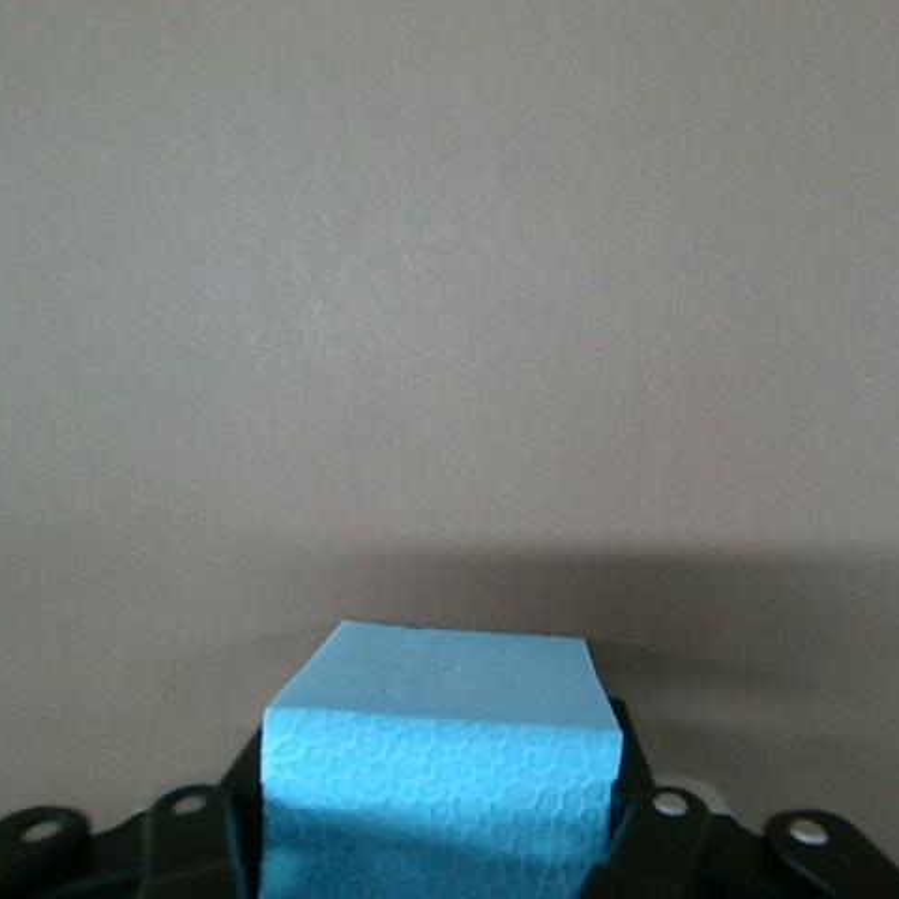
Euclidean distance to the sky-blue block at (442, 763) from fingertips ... 4 centimetres
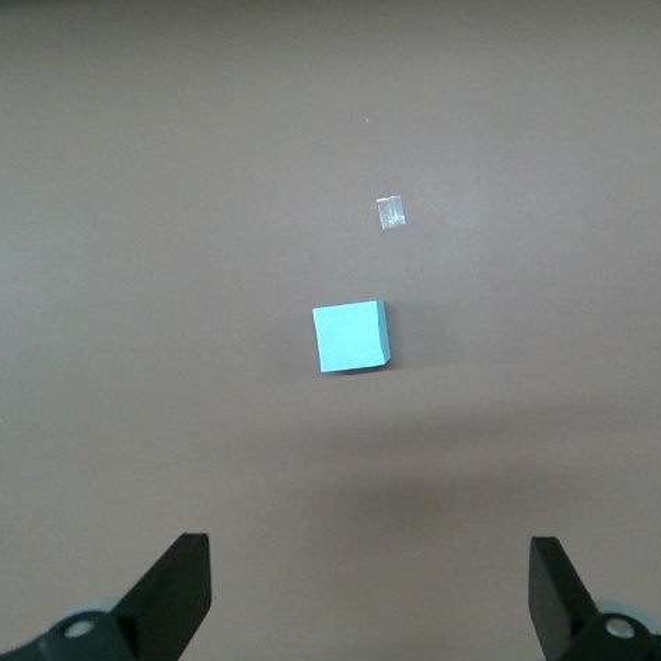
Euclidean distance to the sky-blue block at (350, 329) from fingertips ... 35 centimetres
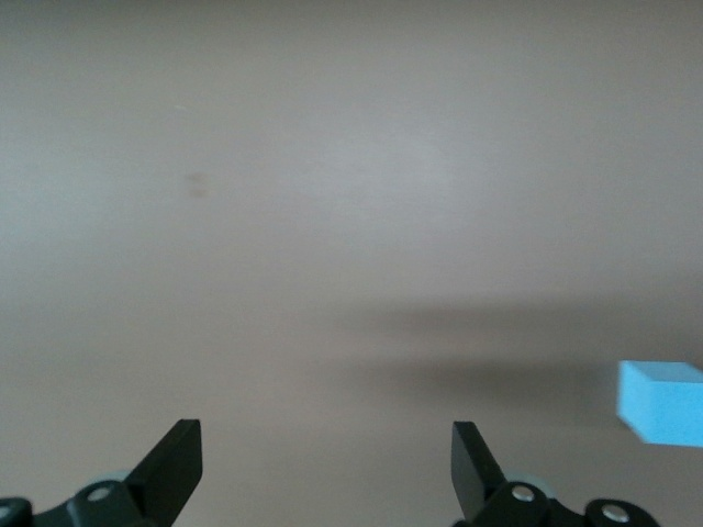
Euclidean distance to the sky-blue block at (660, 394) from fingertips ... 37 centimetres
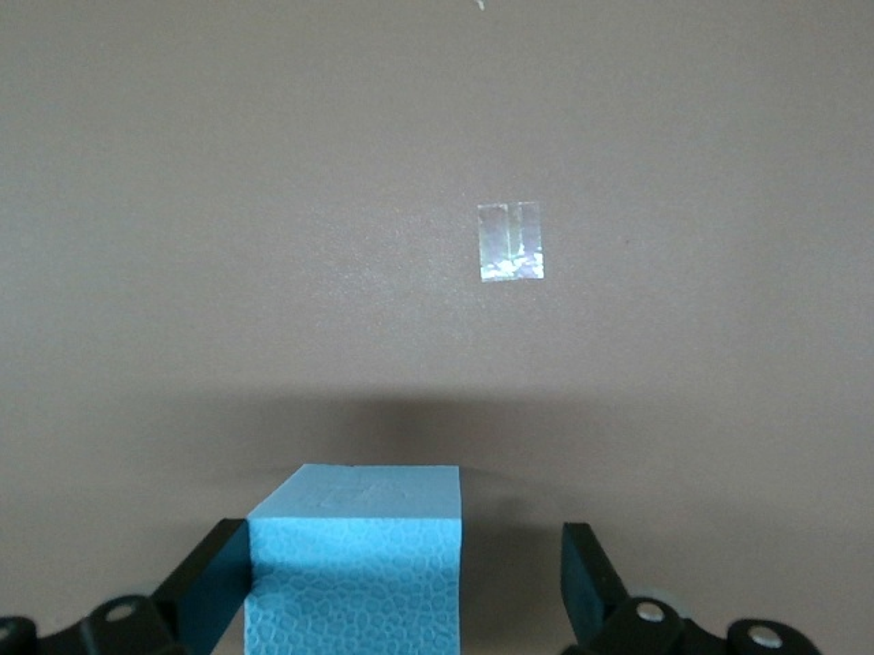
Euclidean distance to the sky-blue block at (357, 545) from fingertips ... 2 centimetres
